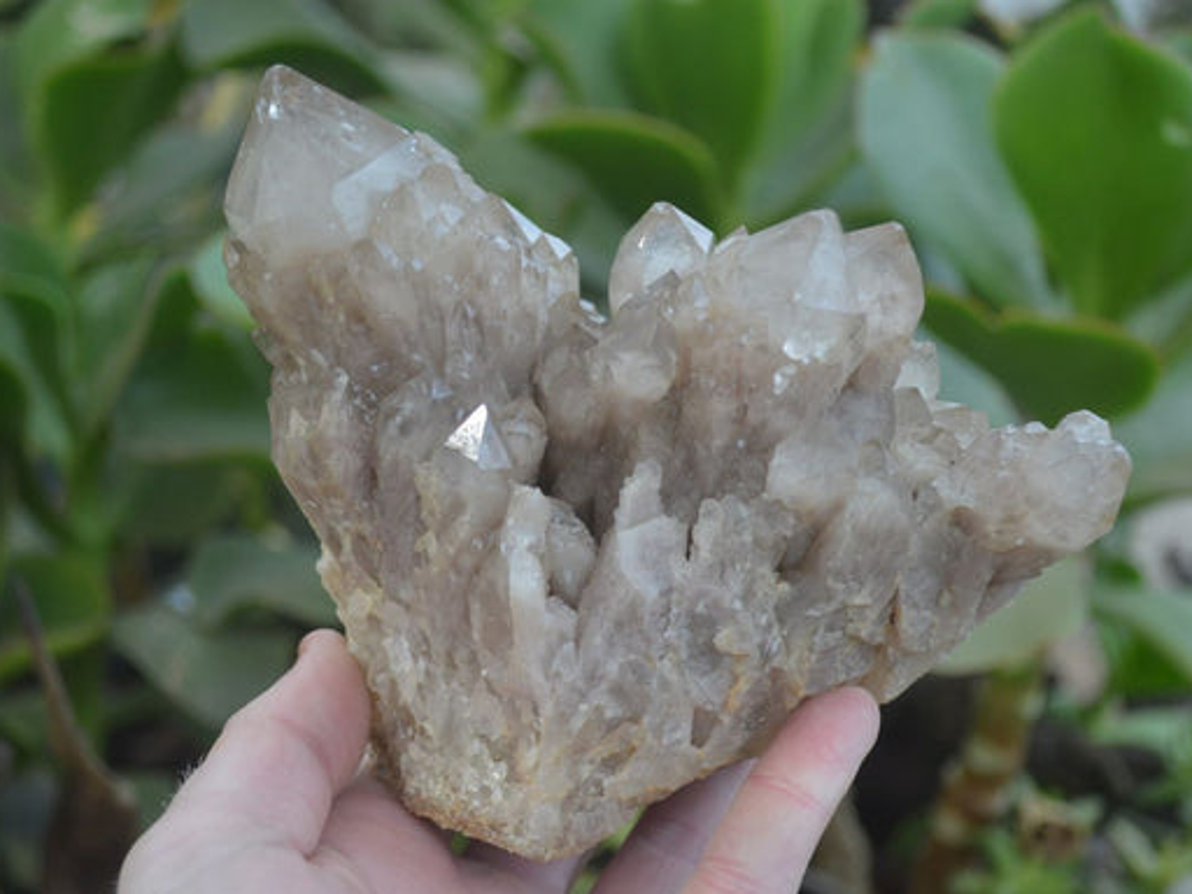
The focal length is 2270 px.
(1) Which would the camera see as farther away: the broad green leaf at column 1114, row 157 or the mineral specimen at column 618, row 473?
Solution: The broad green leaf sits farther back.
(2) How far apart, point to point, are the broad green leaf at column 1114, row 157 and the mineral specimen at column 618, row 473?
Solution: Approximately 19 cm.
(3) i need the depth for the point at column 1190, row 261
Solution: Close to 56 cm.
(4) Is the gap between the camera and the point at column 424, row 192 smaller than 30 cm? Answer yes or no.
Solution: No.
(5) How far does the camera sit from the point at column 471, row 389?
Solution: I'd say 40 cm.
